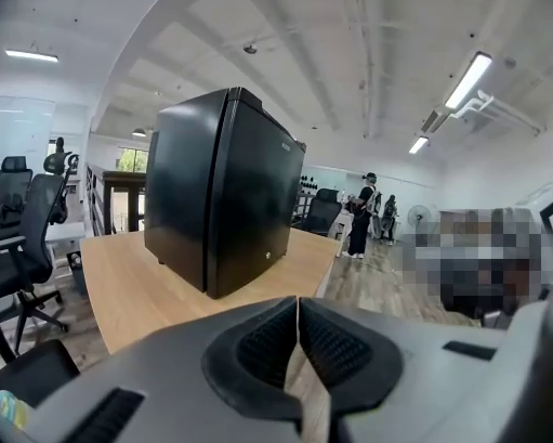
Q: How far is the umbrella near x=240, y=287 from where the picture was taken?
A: umbrella not visible
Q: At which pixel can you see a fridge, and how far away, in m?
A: x=222, y=190, 0.32 m
